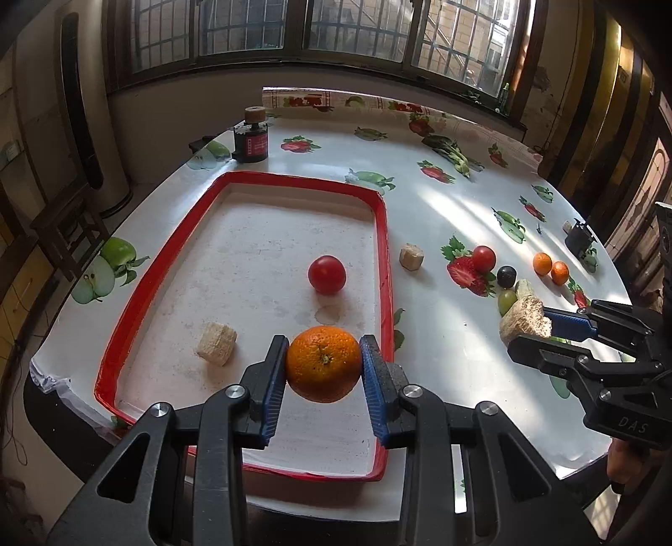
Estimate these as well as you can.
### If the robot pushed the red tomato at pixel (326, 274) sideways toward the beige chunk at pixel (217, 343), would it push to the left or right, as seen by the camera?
left

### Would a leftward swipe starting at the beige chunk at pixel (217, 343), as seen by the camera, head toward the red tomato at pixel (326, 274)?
no

